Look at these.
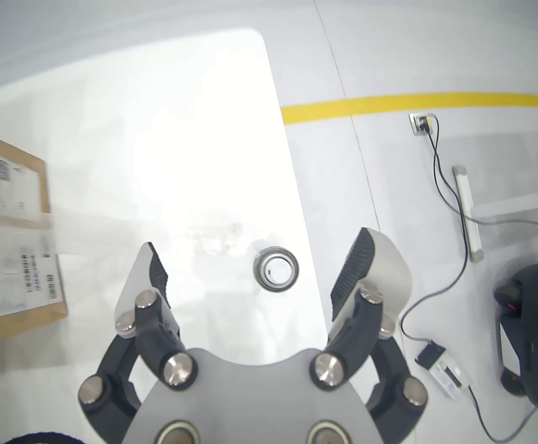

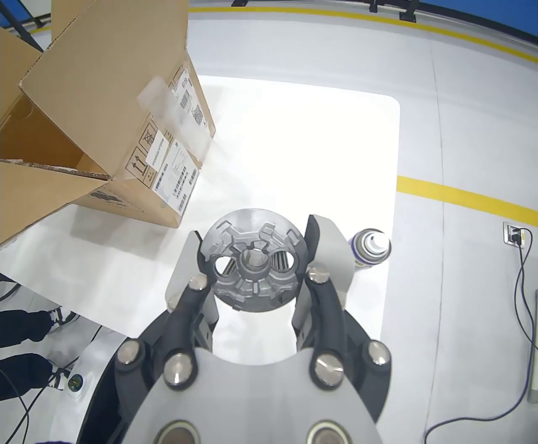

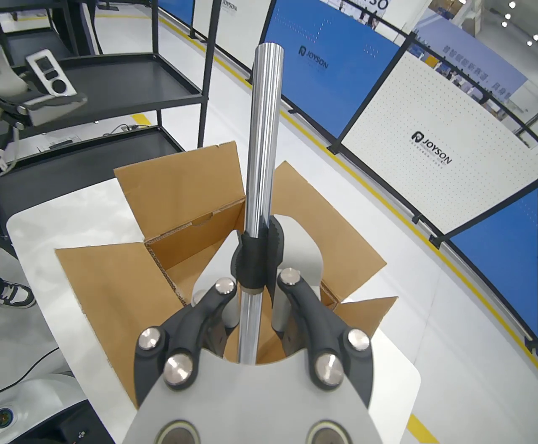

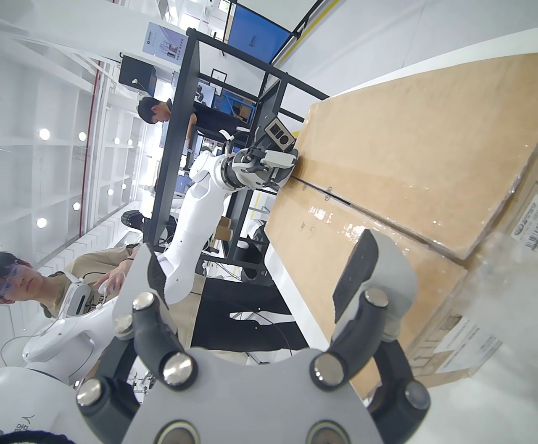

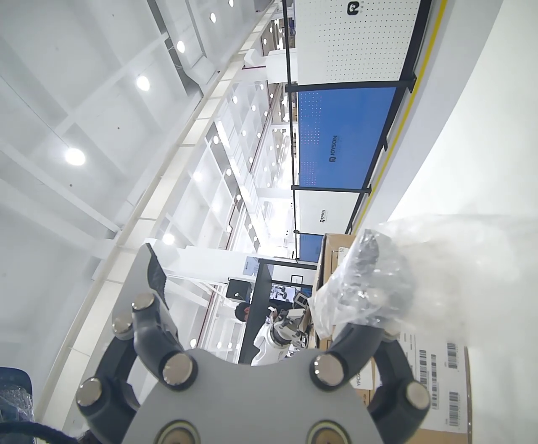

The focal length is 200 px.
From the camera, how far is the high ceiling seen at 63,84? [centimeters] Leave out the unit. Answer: 315.5
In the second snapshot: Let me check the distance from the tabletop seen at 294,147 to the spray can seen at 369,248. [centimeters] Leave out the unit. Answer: 24.8
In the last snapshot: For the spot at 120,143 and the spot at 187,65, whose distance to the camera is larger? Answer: spot at 187,65
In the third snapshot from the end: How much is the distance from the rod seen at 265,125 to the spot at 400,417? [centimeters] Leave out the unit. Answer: 70.0
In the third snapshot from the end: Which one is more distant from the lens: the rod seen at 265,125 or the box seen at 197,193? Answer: box
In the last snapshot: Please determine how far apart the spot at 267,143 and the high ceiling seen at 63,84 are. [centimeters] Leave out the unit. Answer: 514.6
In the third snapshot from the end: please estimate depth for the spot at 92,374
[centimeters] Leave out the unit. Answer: 34.3
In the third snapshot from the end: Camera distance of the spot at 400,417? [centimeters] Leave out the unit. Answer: 45.3
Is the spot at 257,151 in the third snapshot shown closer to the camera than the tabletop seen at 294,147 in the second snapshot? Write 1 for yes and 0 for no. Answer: 1
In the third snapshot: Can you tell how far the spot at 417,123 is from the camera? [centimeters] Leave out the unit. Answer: 166.1
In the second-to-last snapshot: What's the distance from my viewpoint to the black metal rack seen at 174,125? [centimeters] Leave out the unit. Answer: 71.1
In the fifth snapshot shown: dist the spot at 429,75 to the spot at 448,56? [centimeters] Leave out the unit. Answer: 24.8
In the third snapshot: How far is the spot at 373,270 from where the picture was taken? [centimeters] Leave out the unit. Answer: 37.8
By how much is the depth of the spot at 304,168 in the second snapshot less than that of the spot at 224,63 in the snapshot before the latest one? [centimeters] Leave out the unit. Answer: 282.0
